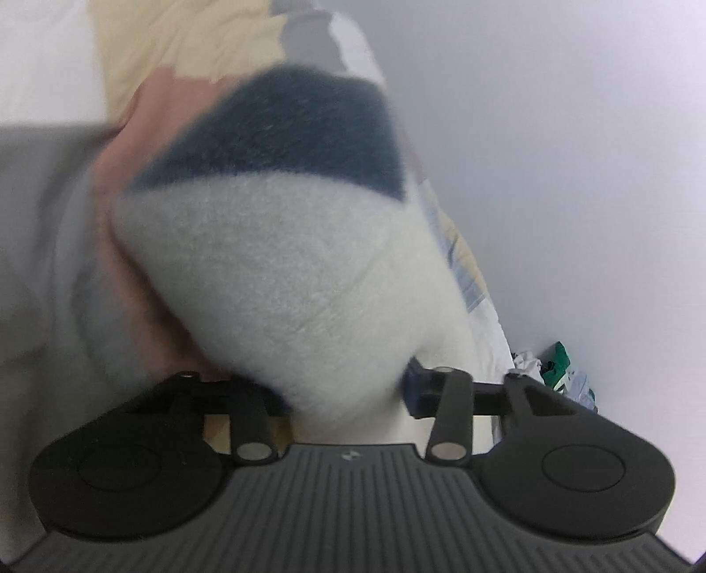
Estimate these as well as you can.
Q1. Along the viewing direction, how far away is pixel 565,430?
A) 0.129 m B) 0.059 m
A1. B) 0.059 m

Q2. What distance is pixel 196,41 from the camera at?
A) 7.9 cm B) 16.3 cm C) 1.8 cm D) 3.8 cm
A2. B) 16.3 cm

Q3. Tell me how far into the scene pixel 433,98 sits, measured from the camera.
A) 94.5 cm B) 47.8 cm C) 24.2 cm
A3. A) 94.5 cm

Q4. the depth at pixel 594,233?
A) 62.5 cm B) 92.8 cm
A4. B) 92.8 cm

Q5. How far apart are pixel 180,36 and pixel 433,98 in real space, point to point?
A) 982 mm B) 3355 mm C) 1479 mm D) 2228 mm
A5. A) 982 mm

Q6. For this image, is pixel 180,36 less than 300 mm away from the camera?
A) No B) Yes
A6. B) Yes

